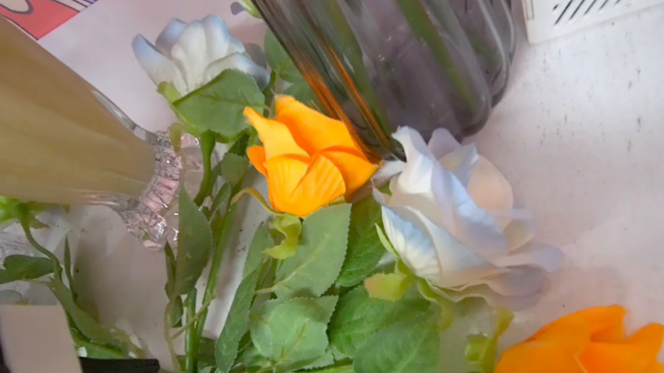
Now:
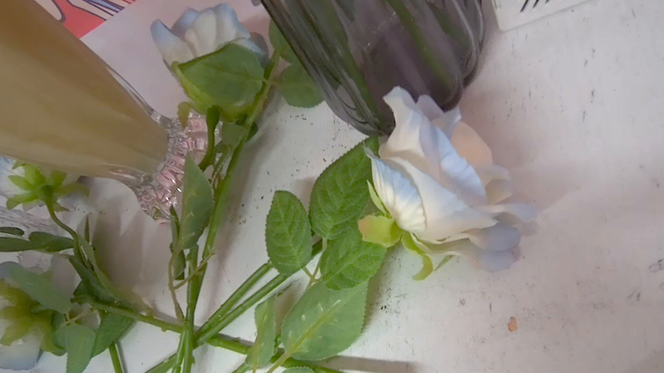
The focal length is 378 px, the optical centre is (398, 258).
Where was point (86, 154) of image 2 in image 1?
[63, 182]
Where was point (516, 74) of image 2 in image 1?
[549, 95]
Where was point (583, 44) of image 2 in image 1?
[627, 63]
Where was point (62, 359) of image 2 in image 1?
out of view
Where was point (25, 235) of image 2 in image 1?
out of view
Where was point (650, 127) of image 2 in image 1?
out of view
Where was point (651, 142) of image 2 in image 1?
out of view
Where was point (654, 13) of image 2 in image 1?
out of view
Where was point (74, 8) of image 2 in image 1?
out of view
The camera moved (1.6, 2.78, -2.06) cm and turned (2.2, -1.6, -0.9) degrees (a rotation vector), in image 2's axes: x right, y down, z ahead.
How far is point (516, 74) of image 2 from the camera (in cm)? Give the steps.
Same point in image 1: (549, 95)
Lens distortion: small, but non-square pixels can throw off triangulation
Depth ≈ 20.9 cm
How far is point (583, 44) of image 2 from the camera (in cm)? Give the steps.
Same point in image 1: (627, 63)
Lens distortion: small, but non-square pixels can throw off triangulation
Depth ≈ 19.6 cm
